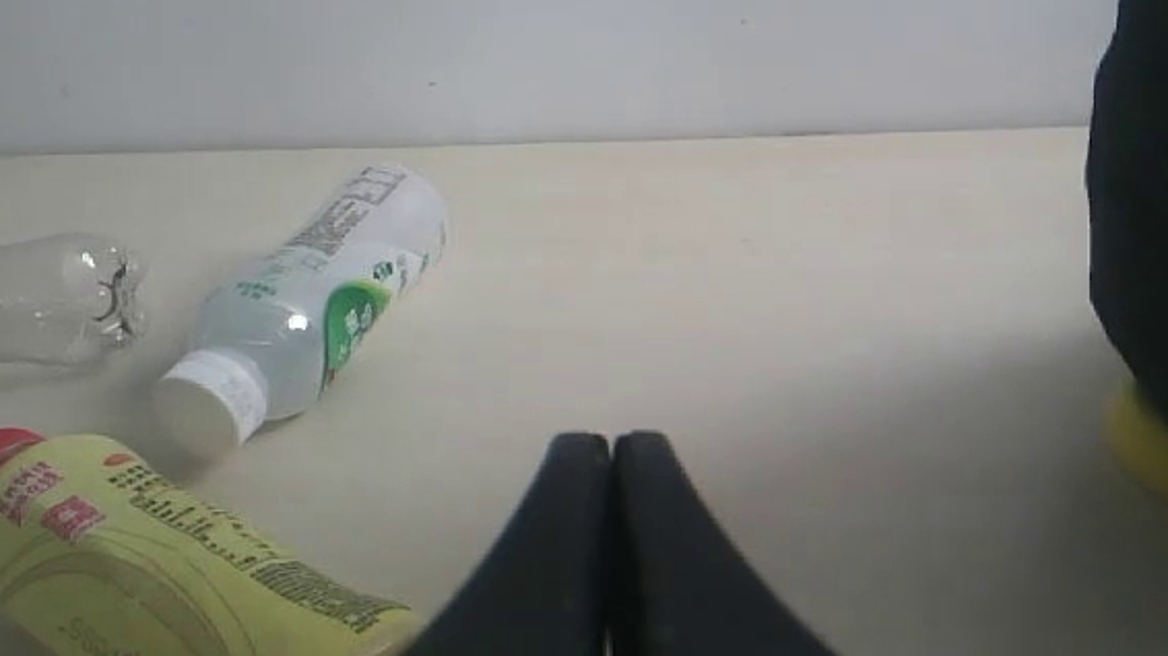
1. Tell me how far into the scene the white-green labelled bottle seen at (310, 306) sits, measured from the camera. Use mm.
approximately 437 mm
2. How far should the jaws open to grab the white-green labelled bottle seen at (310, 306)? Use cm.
approximately 6.0 cm
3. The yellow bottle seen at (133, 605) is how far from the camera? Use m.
approximately 0.293 m
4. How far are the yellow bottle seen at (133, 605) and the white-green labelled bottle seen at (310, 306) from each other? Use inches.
approximately 6.4 in
